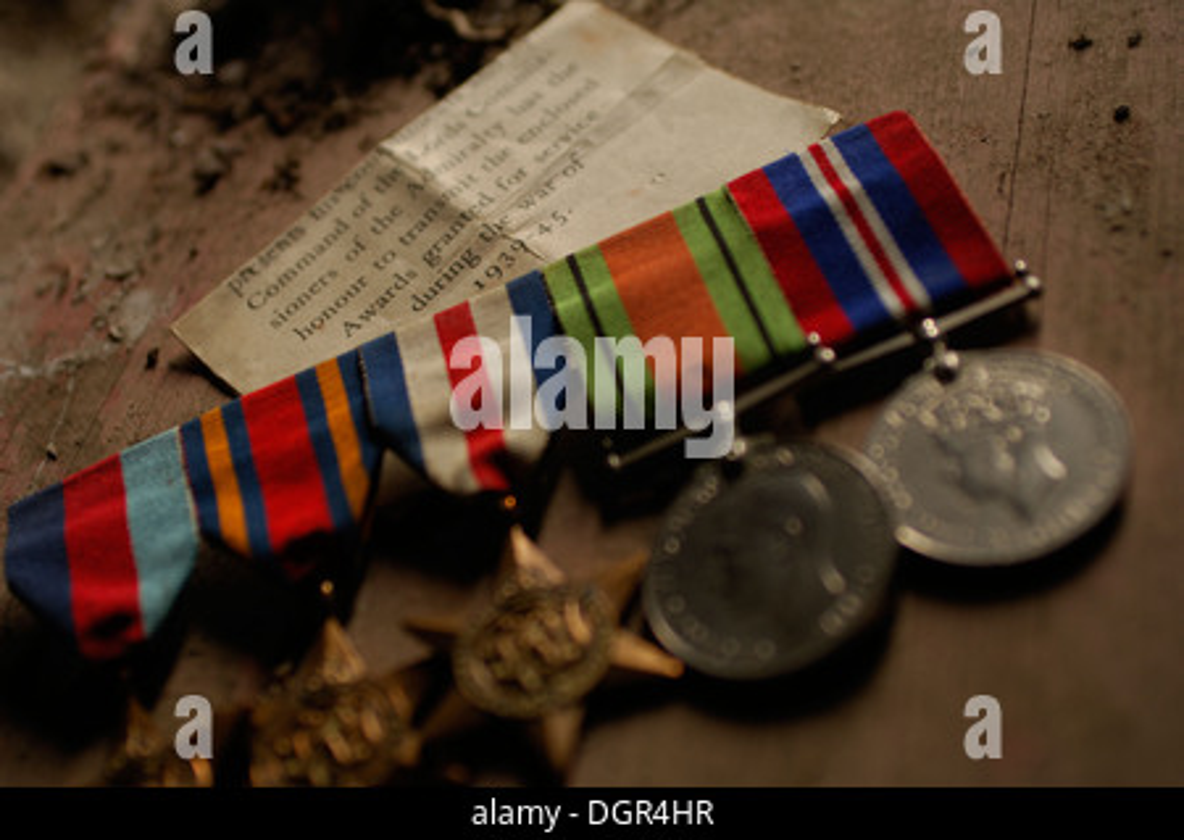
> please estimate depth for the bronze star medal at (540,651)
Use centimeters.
20.1 centimeters.
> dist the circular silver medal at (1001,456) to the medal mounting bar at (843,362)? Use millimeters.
28 millimeters.
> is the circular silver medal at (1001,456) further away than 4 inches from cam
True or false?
True.
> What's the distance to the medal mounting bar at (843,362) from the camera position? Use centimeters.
21.3 centimeters.
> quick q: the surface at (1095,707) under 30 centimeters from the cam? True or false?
True.
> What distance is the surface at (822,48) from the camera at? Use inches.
10.2 inches.
